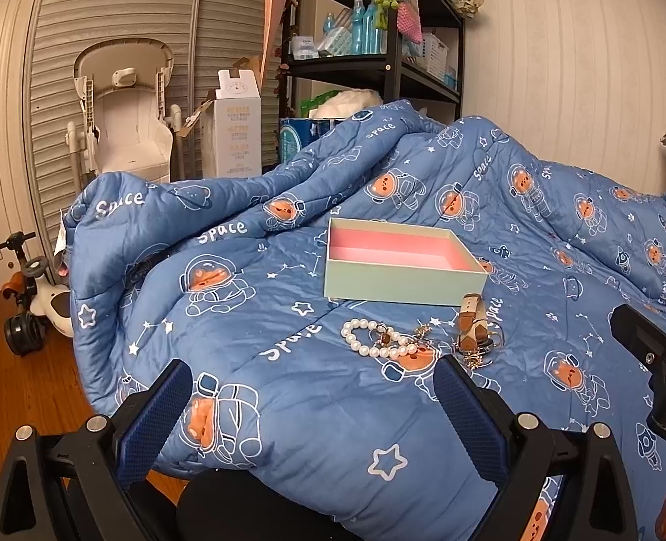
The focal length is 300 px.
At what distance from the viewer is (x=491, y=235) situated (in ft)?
1.822

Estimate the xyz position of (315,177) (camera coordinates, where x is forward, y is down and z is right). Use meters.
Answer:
(0.521, -0.165, -0.029)

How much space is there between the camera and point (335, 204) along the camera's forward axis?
553mm

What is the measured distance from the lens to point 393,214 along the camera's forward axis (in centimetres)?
55.8

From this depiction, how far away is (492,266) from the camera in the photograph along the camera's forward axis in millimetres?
467

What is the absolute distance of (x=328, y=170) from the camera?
531mm

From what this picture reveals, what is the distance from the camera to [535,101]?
1052 mm

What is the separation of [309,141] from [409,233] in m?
0.402

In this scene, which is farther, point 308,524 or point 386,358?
point 386,358

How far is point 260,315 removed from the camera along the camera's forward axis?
0.299 metres

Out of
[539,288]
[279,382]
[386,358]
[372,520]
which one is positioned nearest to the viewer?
[372,520]

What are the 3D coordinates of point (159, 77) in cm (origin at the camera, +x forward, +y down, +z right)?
(98.8, -87.8, -76.3)

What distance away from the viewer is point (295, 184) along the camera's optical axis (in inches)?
21.93

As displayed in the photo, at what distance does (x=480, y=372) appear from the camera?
0.254 m

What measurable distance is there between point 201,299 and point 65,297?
1206mm

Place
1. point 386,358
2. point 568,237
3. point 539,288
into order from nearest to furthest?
point 386,358
point 539,288
point 568,237

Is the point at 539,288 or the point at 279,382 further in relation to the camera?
the point at 539,288

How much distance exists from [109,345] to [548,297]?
616mm

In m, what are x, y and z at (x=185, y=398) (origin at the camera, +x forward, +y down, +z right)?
(0.097, 0.048, -0.055)

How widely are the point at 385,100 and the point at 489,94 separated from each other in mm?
843

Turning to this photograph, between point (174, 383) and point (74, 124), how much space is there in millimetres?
1362

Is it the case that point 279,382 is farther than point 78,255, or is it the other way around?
point 78,255

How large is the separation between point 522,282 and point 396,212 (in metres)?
0.263
